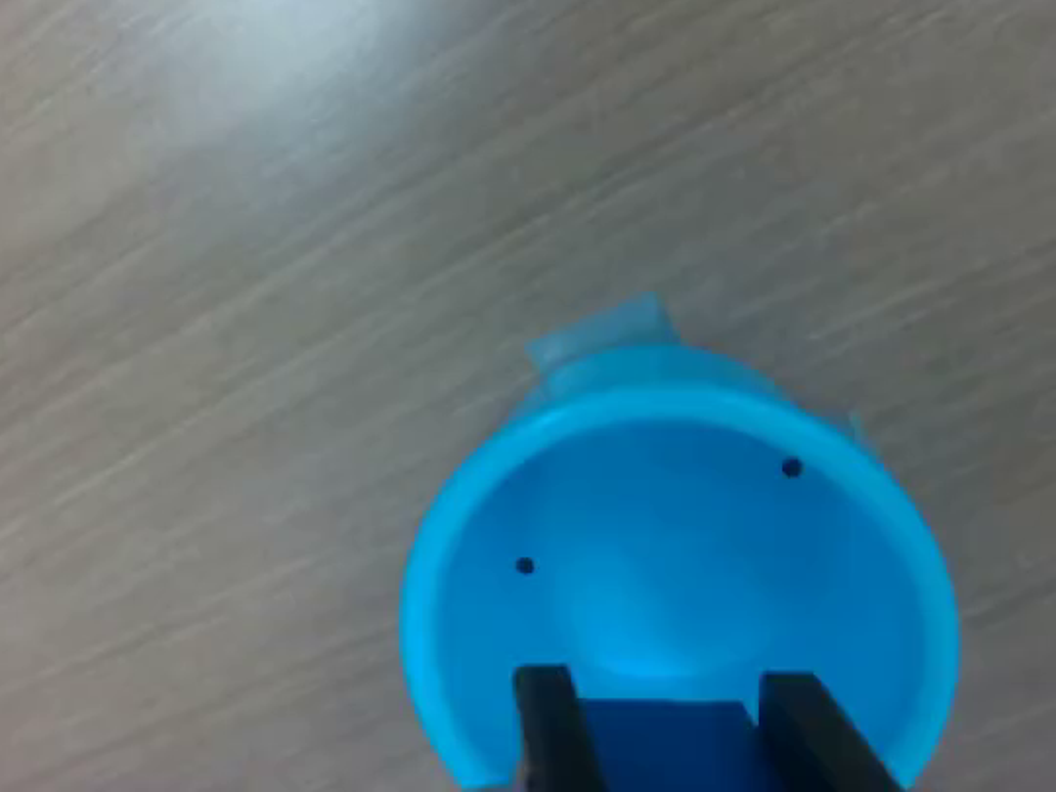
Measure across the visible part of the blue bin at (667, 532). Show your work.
Physical span ~ 9.1 cm
Opposite edges: (415, 544), (933, 541)
Span in pixels = sqrt((933 - 415)**2 + (544 - 541)**2) = 518 px
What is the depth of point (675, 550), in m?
0.29
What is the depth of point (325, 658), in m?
0.31
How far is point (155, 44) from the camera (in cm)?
28.7
